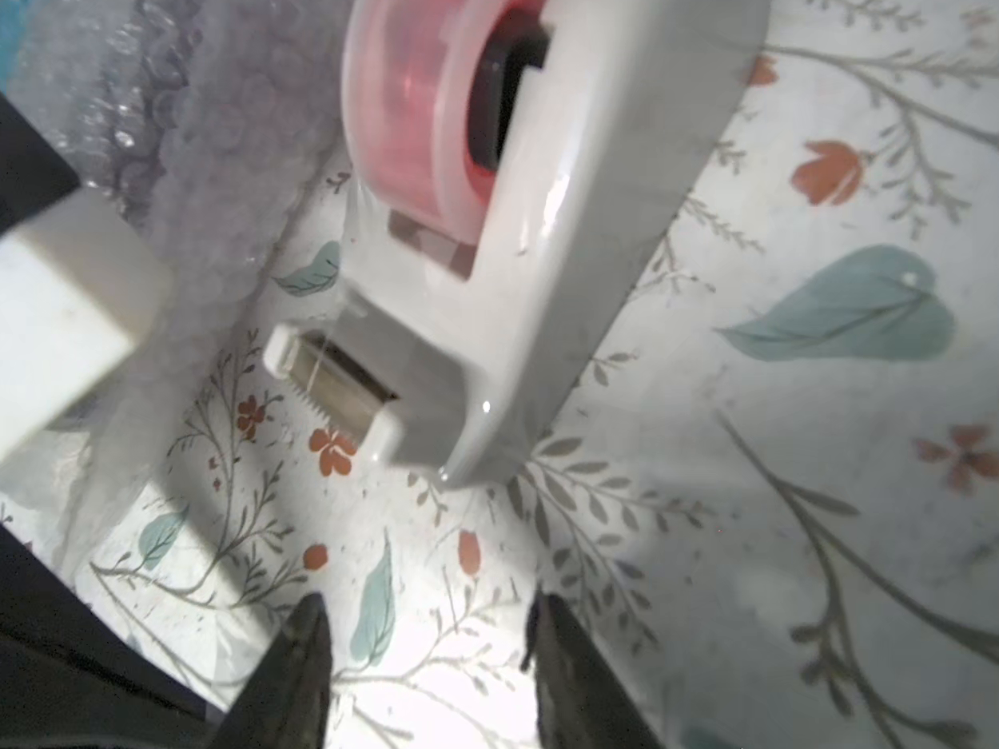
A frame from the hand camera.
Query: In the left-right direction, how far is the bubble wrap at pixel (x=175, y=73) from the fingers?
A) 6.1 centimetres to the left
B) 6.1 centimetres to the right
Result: A)
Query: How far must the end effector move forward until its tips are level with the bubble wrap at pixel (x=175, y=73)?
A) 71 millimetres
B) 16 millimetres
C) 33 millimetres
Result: A)
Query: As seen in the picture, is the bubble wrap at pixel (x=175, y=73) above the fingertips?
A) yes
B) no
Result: A)
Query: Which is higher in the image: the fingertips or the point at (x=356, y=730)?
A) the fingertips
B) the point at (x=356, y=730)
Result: A)
